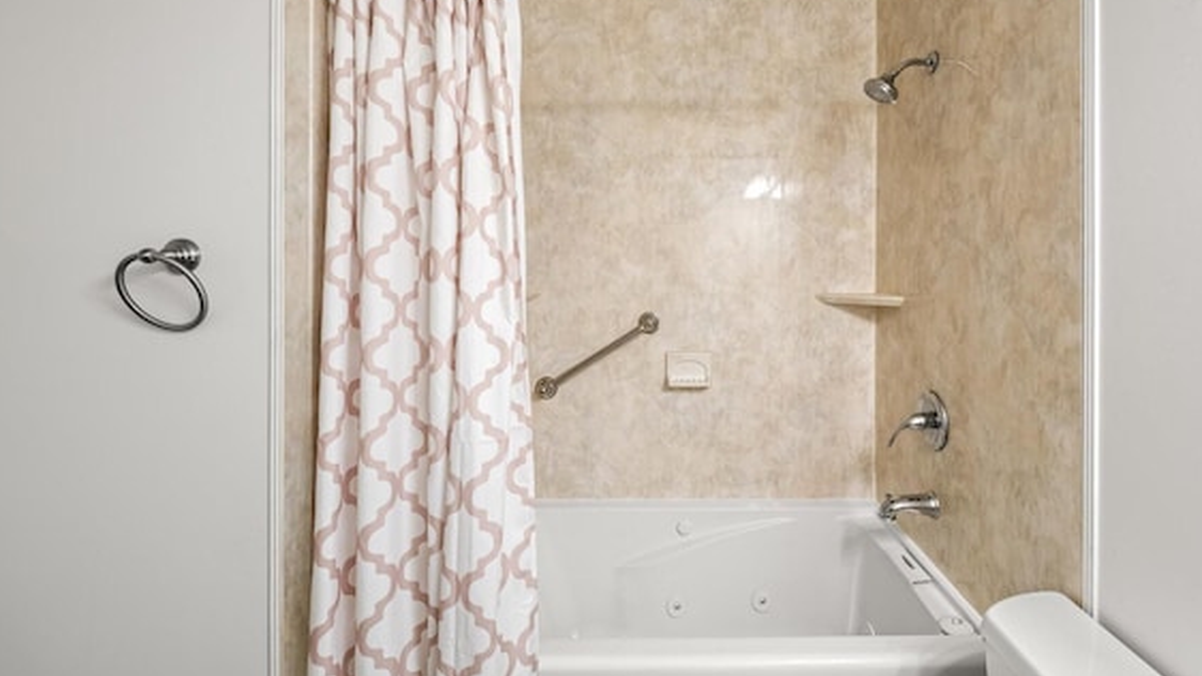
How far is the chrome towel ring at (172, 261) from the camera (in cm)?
91.2
